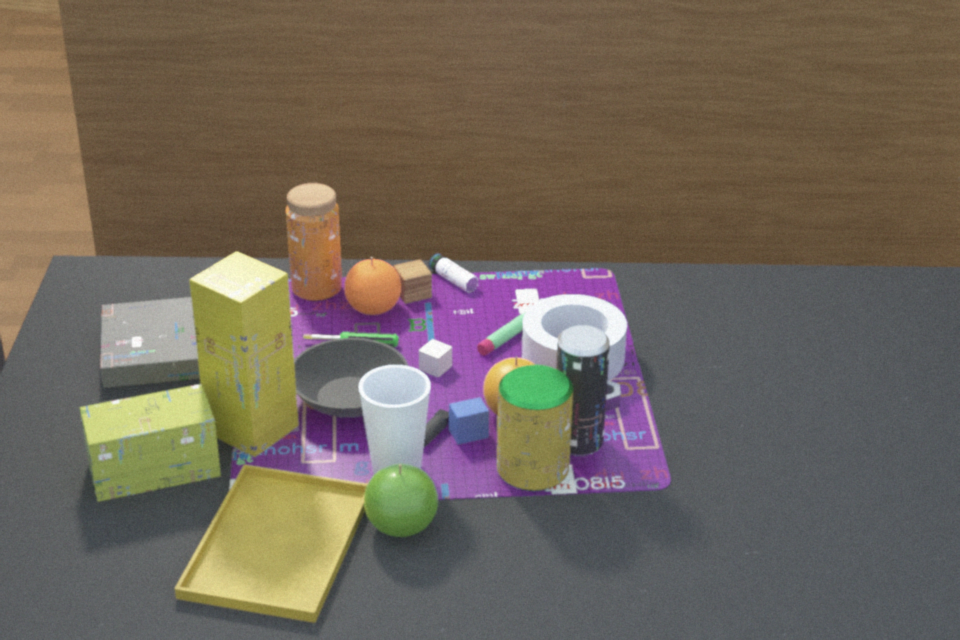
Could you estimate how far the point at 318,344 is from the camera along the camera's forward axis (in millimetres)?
1757

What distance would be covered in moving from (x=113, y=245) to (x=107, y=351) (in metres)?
0.503

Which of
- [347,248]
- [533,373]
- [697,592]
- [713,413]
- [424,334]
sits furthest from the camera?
[347,248]

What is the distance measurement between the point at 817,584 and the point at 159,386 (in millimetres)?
740

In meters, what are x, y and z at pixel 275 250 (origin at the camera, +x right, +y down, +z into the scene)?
(-0.287, -0.098, 2.230)

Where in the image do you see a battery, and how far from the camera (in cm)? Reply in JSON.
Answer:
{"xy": [453, 272], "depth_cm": 191.7}

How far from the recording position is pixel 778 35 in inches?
80.39

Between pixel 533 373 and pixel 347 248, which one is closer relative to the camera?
pixel 533 373

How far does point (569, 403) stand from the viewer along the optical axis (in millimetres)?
1565

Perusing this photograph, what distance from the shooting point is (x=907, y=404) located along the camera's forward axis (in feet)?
5.694

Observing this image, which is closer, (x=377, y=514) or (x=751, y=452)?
(x=377, y=514)

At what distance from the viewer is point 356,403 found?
5.643 feet

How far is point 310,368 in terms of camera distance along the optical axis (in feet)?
5.728

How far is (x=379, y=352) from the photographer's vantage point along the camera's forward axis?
176.0 cm

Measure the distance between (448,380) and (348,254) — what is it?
0.517 m

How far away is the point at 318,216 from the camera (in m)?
1.831

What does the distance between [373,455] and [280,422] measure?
4.77 inches

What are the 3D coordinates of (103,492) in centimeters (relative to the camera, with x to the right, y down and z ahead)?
(-37.5, 17.2, 158.4)
